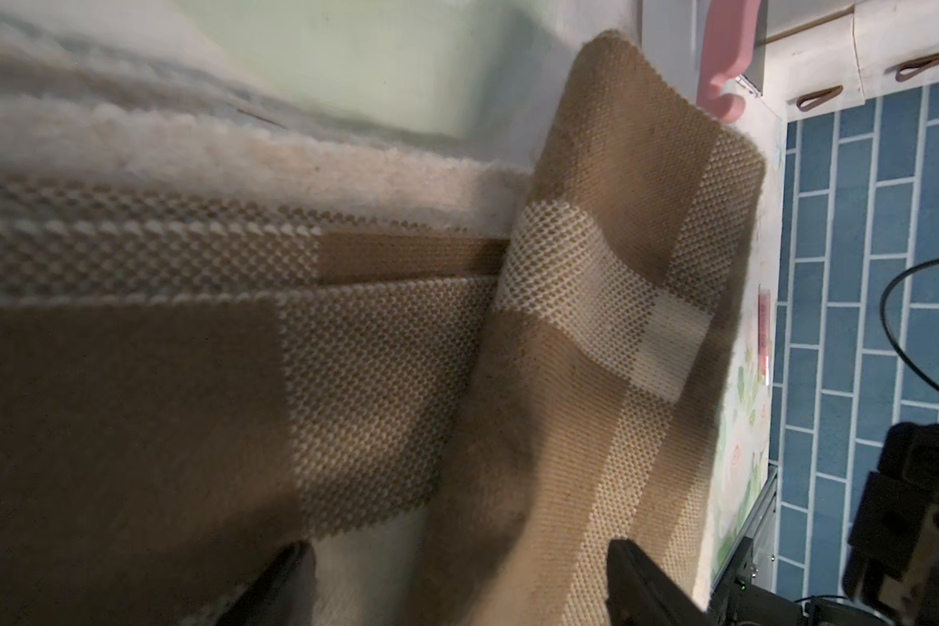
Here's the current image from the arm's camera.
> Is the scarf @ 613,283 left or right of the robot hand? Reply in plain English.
Horizontally, the scarf @ 613,283 is offset from the gripper to the right.
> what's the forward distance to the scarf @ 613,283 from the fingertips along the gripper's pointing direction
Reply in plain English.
Only counting the approach direction, the scarf @ 613,283 is forward of the fingertip plane by 4.9 cm.
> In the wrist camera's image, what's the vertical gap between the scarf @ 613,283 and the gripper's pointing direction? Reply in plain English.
Looking through the wrist camera, the vertical separation between the gripper's forward line and the scarf @ 613,283 is 4.3 cm up.
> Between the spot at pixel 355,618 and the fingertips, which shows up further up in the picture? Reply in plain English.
The fingertips are further up in the picture.
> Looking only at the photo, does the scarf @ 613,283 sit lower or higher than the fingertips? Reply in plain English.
The scarf @ 613,283 is higher in the photo.
